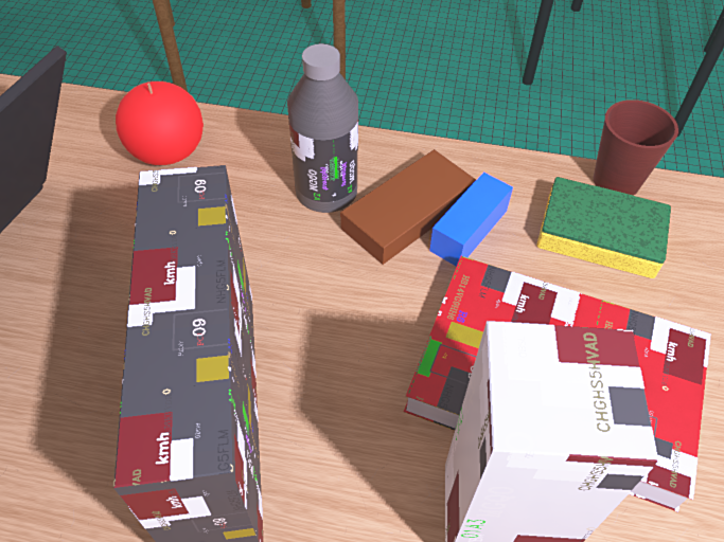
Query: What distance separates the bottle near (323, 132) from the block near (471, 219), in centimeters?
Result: 15.1 centimeters
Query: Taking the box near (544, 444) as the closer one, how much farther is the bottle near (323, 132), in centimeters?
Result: 26.6 centimeters
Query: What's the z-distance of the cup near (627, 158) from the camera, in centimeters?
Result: 63.1 centimeters
